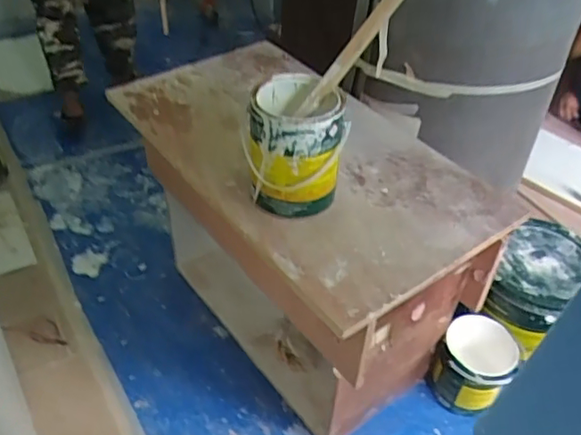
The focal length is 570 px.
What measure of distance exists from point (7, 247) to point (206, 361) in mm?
821

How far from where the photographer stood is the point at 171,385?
4.920 ft

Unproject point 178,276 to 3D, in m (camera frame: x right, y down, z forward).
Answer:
(-0.344, 0.182, 1.747)

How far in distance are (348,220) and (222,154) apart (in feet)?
1.057

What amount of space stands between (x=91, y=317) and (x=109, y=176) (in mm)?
670

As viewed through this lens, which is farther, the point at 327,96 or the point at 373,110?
the point at 373,110

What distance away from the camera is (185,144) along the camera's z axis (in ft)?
3.879

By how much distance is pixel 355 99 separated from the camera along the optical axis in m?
1.349

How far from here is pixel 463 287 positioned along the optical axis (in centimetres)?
128.8

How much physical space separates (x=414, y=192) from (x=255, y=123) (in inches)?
14.36

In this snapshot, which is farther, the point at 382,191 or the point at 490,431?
the point at 382,191

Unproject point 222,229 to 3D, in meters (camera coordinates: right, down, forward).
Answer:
(-0.135, 0.024, 1.130)

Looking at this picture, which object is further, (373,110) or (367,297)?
(373,110)

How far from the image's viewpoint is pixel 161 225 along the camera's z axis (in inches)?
75.40

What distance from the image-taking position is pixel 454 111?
1.306 metres

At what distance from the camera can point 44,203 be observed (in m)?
2.043

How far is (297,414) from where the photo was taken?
4.844 ft

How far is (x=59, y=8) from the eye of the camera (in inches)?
85.54

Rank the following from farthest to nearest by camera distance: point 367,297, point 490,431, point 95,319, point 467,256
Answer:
1. point 95,319
2. point 467,256
3. point 367,297
4. point 490,431

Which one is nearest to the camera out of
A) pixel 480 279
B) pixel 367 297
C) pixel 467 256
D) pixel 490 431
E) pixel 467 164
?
pixel 490 431

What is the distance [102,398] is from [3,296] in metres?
0.435

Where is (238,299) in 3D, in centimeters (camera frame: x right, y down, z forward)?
(-16.2, 25.7, 177.0)

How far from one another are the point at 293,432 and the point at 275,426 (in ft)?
0.156
